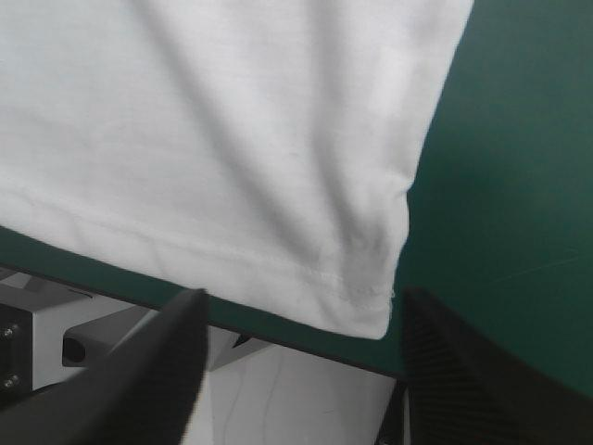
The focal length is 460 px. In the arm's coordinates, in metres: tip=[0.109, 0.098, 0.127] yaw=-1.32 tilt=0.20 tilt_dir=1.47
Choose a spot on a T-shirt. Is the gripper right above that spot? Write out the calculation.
T-shirt: at (225, 147)
Where the gripper would land: (324, 250)
Gap right in the image ≈ -0.036 m
Gap up in the image ≈ 0.037 m
Image right, in the arm's axes = (cos(yaw), sin(yaw)) = (cos(-1.32), sin(-1.32)) = (0.248, -0.969)
Image up, in the arm's axes = (-sin(yaw), cos(yaw)) = (0.969, 0.248)
Move = gap right × image right + gap up × image up = -0.036 × (0.248, -0.969) + 0.037 × (0.969, 0.248) = (0.027, 0.044) m
New position = tip + move = (0.109, 0.098) + (0.027, 0.044) = (0.136, 0.142) m
Length of the move = √(0.027² + 0.044²) = 0.052 m
Lined up (within 0.02 m)? 0.052 ≥ 0.02, so no
